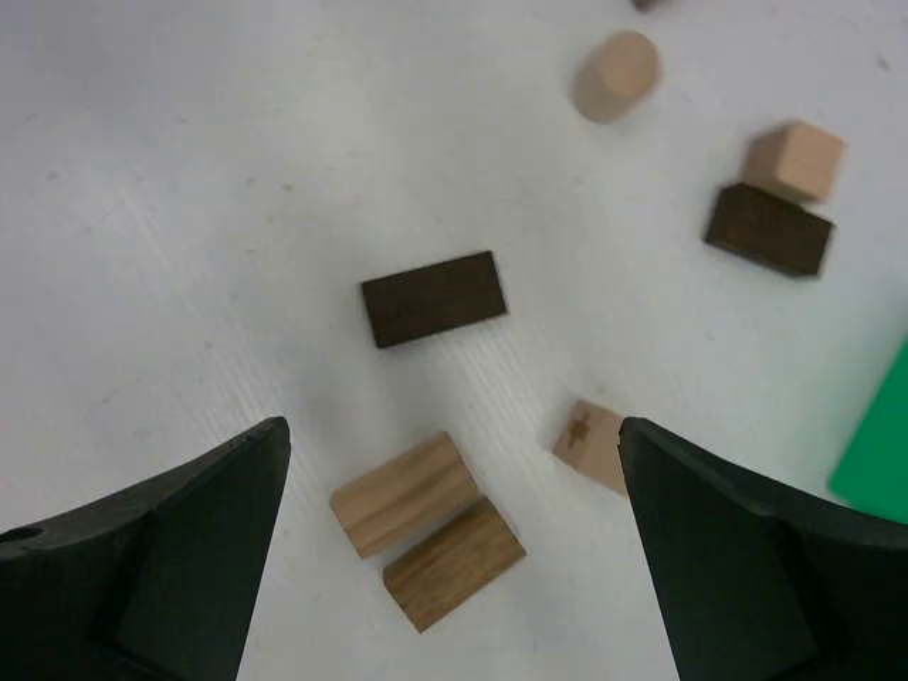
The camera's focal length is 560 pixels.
Is the brown block at pixel (456, 563) too wide for the robot's fingers, which open to 3 in? True or false?
False

which way does the brown block at pixel (456, 563) move in the image to get to the dark rectangular block at pixel (433, 298), up or down?
up

Would the dark rectangular block at pixel (433, 298) be narrow enough for fingers opened to 3 in? True or false?
True

Which way, up or down in the image, would the dark rectangular block at pixel (433, 298) have to slide to end up at the light tan block at pixel (405, 494)?
down

